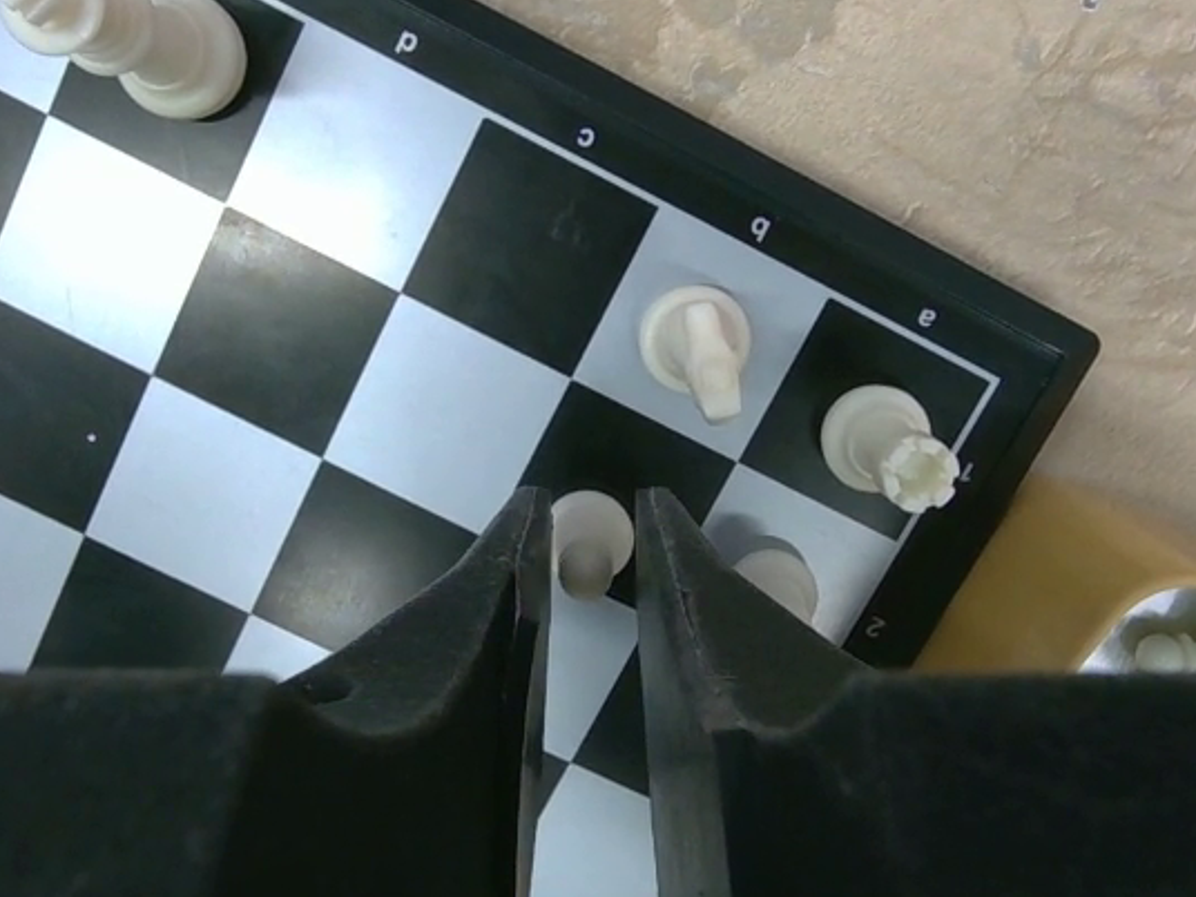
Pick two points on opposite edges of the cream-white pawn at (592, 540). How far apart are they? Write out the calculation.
Physical span ≈ 1.8 cm
Opposite edges: (592, 492), (592, 599)
Span in pixels = 599 - 492 = 107 px
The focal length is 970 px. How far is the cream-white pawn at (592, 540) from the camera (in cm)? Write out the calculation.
Distance from the camera = focal length × physical span / span in pixels = 970 × 1.8 / 107 = 16.3 cm
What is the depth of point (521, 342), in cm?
16.1
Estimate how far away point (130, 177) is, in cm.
15.6
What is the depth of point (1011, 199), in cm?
17.3
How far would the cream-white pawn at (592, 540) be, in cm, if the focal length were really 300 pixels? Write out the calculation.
Distance from the camera = focal length × physical span / span in pixels = 300 × 1.8 / 107 = 5.0 cm
